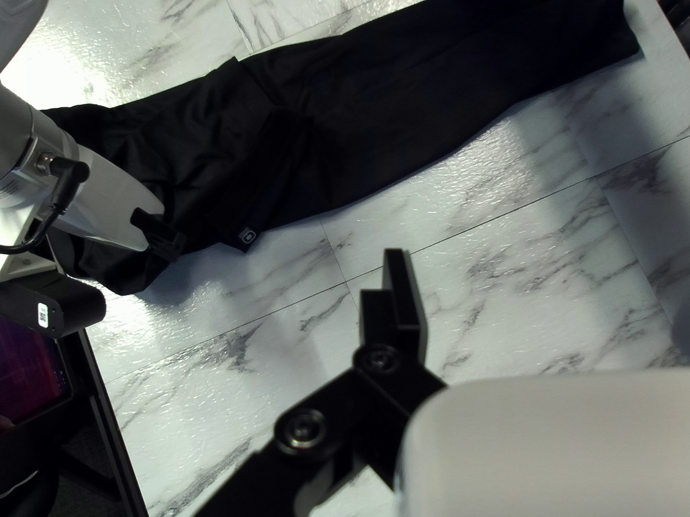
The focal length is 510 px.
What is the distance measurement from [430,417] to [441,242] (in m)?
0.51

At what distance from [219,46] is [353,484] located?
544mm

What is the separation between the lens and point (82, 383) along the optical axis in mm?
585

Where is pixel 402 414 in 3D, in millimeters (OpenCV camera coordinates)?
(11, 29, 93)

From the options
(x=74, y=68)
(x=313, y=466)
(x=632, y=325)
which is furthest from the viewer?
(x=74, y=68)

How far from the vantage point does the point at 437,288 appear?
573 millimetres

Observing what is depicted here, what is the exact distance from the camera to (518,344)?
559mm

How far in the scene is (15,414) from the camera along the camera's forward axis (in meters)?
0.62

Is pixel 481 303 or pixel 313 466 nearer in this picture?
pixel 313 466

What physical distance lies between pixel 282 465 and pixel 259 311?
1.637 feet

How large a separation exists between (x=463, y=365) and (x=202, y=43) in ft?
1.64

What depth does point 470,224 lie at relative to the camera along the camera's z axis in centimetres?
57.9

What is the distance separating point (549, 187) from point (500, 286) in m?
0.13

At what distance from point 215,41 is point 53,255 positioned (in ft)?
1.07

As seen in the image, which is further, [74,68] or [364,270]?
[74,68]

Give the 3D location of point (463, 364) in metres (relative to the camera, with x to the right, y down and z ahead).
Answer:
(0.131, 0.118, 0.561)

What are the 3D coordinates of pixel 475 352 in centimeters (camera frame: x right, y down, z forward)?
(14.5, 10.4, 56.2)

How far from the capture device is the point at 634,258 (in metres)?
0.56

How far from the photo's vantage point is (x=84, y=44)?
63.7 cm

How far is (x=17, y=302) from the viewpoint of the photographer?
0.36 meters

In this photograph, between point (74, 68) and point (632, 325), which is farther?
point (74, 68)

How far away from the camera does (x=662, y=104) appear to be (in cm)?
58.1

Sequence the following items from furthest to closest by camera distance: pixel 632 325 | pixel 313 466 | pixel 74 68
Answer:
pixel 74 68
pixel 632 325
pixel 313 466
